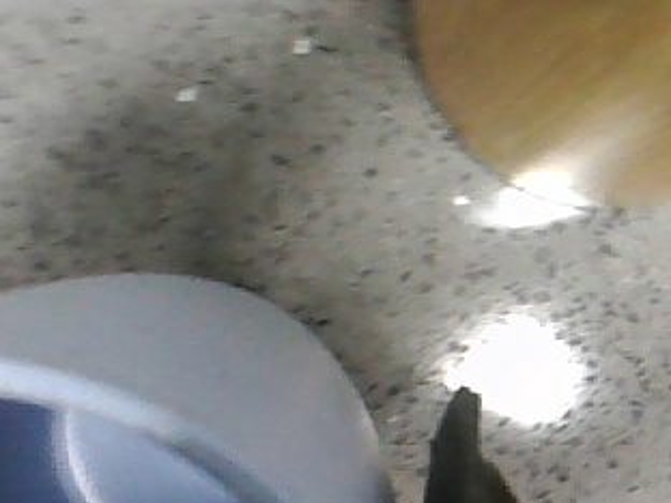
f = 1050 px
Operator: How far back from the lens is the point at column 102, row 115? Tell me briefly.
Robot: Roughly 0.208 metres.
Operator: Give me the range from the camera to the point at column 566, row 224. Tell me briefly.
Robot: Its depth is about 0.207 metres.
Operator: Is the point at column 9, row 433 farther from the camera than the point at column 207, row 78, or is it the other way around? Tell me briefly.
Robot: The point at column 207, row 78.
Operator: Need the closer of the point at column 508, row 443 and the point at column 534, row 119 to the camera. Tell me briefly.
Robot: Should be the point at column 534, row 119.
